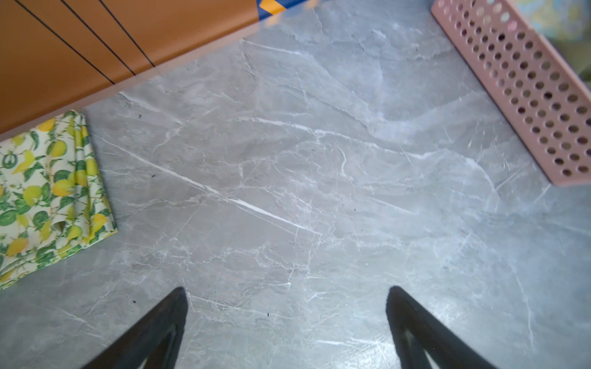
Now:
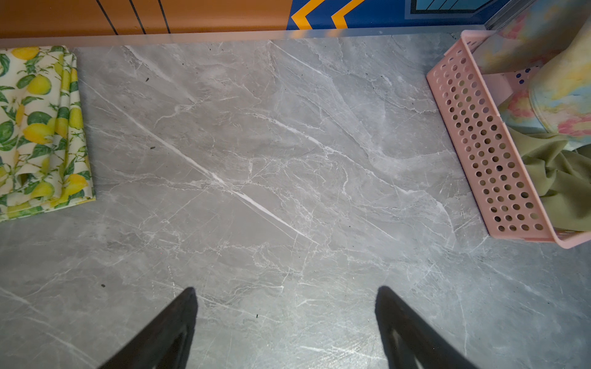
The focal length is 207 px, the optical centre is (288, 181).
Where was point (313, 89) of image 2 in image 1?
[293, 73]
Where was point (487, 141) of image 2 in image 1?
[523, 66]
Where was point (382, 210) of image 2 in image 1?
[393, 184]
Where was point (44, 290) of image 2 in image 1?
[94, 311]
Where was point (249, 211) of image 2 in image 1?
[245, 214]
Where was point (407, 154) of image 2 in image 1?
[416, 112]
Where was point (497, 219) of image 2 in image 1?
[558, 161]
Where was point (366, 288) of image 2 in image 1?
[383, 273]
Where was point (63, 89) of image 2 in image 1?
[77, 145]
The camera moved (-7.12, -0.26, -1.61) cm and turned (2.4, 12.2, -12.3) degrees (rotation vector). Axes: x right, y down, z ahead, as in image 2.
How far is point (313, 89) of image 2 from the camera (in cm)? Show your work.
Same point in image 1: (293, 73)
Lens distortion: small, but non-square pixels can throw off triangulation
Depth ≈ 34.8 cm
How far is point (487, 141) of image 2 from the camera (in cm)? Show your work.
Same point in image 1: (523, 66)
Lens distortion: small, but non-square pixels can throw off triangulation
Depth ≈ 33.9 cm
